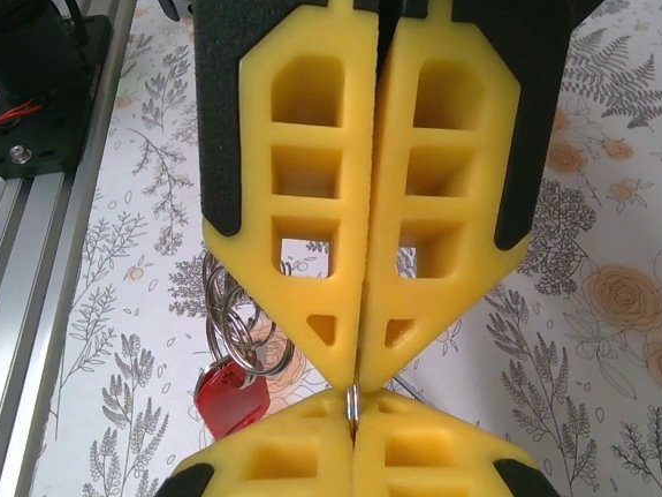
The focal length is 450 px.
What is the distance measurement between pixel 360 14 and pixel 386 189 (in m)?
0.026

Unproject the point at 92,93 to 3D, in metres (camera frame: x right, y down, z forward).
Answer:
(-0.195, -0.127, 0.369)

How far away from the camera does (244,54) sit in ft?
0.211

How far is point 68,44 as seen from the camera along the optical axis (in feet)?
1.140

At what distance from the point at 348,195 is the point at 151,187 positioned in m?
0.275

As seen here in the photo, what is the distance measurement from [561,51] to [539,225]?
8.82 inches

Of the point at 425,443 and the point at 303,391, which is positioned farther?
the point at 303,391

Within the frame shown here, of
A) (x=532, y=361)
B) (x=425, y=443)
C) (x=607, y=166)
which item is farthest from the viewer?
(x=607, y=166)

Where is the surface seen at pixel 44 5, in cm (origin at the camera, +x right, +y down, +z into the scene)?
(-20.5, -17.4, 32.2)

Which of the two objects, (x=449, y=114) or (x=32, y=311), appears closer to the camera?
(x=449, y=114)

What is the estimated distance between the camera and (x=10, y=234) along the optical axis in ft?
0.978

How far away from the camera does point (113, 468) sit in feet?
0.700

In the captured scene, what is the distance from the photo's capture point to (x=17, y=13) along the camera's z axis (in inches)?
12.05

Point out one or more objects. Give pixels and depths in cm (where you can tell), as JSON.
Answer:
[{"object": "small metal ring", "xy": [351, 391]}, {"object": "aluminium rail", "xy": [44, 204], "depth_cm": 31.2}, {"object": "red-headed key", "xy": [228, 398]}]

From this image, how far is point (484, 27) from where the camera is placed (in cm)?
6.5

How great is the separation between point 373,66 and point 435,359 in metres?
0.191

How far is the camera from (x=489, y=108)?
2.68 inches

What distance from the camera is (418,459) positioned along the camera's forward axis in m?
0.073
